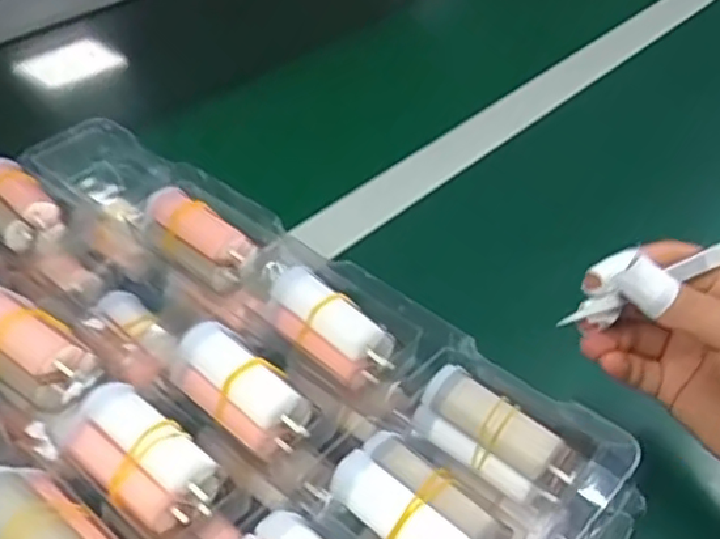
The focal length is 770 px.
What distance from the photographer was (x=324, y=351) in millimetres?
353

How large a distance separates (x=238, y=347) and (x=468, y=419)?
10.6 cm

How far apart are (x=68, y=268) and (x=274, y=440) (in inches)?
7.22

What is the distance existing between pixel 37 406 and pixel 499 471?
0.663 feet

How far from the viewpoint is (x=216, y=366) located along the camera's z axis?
0.337 meters

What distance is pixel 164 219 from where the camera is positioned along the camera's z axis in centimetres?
41.5

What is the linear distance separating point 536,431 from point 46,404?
0.212m

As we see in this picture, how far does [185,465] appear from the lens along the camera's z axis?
0.301 meters

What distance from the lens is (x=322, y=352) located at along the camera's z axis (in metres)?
0.353

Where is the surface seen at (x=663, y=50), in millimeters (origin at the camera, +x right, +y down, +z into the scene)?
(299, -214, 748)

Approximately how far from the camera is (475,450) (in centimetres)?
31.0

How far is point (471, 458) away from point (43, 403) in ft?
0.618

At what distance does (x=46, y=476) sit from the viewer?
31.1cm

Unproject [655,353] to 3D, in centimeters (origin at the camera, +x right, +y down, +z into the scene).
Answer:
(14.1, 4.1, 35.5)

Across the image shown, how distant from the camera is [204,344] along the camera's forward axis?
1.125 ft

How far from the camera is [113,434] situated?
31.1 centimetres

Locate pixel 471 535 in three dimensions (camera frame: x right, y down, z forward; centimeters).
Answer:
(4.1, 9.6, 27.0)
